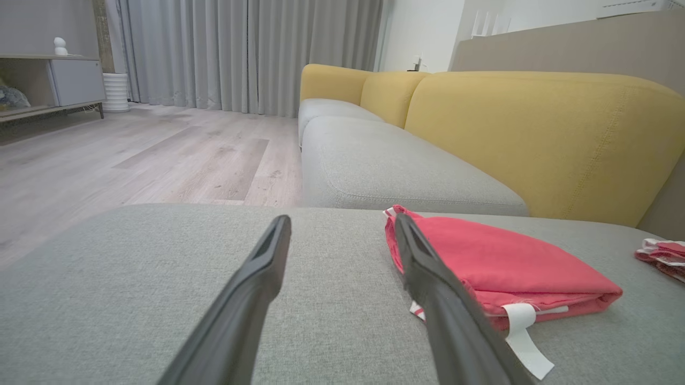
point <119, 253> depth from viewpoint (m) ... 0.26
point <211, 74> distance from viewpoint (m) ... 3.09
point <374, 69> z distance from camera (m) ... 3.38
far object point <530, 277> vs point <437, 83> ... point <437, 83>
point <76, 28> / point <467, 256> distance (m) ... 3.47
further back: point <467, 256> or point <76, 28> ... point <76, 28>
